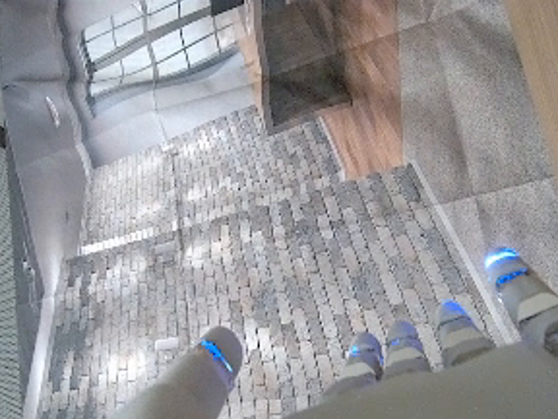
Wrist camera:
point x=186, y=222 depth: 0.633 m
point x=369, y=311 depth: 0.510 m
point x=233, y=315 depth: 0.574 m
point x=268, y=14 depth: 0.651 m
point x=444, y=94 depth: 0.526 m
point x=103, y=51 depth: 0.761 m
